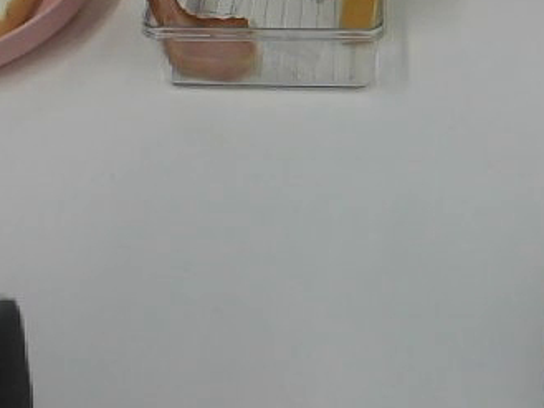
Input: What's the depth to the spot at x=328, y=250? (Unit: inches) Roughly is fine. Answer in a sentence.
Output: The distance between the lens and the spot at x=328, y=250 is 16 inches.
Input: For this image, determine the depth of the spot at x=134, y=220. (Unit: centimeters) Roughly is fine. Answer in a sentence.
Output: The distance between the lens and the spot at x=134, y=220 is 43 centimeters.
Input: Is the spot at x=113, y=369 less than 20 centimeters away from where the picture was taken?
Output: no
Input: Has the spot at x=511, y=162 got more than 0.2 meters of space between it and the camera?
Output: yes
